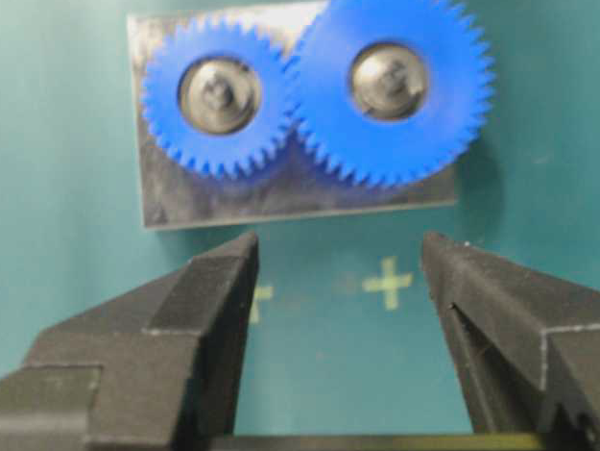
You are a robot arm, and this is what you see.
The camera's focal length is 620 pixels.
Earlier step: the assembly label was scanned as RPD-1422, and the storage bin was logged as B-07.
Q: Compute the depth difference, the spot at pixel <403, 208> minus the spot at pixel <173, 99>. [cm] Number only.
A: 4.7
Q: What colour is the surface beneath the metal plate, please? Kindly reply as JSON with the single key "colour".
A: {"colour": "teal"}
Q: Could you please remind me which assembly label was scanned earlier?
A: It was RPD-1422
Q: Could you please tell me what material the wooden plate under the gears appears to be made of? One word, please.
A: Metal
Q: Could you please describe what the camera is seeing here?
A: Two toothed gears sit side by side on a metal plate, each with a metallic piece at its centre. The plate rests on a teal surface with light cross-shaped marks. Two dark gripper fingers reach in from the bottom of the view.
Q: Tell me the distance from the camera to the grey washer at <219, 94>. [cm] Number only.
A: 25.7
Q: How far away does the spot at pixel <388, 276> sit from the point where this was shot, in cm? Number only.
A: 32.8
Q: Camera-to-spot at pixel <397, 340> range, in cm? Number only.
A: 32.7
